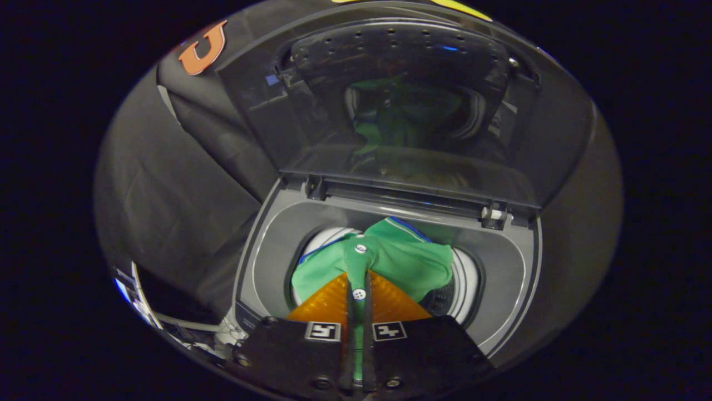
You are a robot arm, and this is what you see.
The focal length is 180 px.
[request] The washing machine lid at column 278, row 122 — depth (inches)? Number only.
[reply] 6.7
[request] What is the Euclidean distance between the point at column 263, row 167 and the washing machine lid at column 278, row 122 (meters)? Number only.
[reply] 0.788
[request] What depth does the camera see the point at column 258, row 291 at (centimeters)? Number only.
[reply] 15.6
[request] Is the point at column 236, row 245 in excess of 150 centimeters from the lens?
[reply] no
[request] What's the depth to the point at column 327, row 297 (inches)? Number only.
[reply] 3.9
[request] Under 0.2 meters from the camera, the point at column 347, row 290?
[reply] yes
